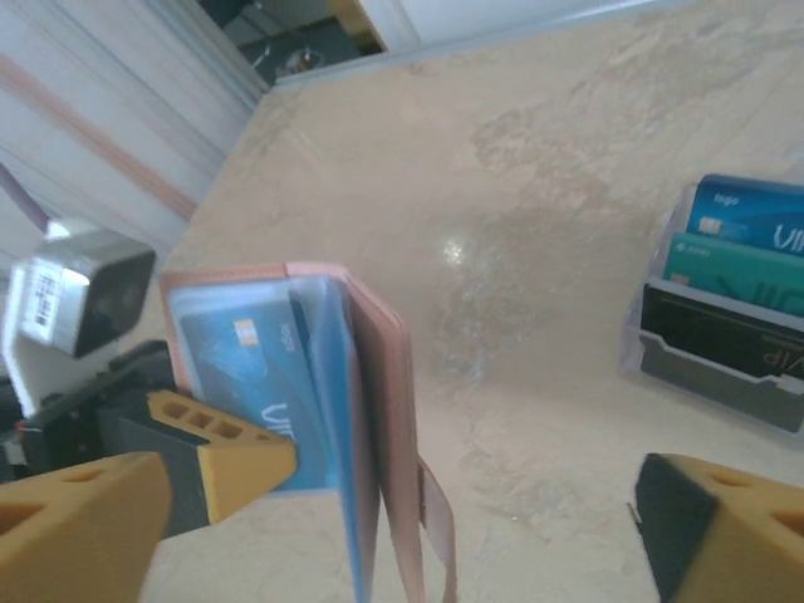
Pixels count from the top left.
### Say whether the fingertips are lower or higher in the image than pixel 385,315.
Lower.

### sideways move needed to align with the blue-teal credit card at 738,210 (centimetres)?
Right 19.6 centimetres.

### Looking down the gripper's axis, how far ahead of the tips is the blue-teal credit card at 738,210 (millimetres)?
214 millimetres.

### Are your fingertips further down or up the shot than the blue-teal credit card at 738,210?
Down.

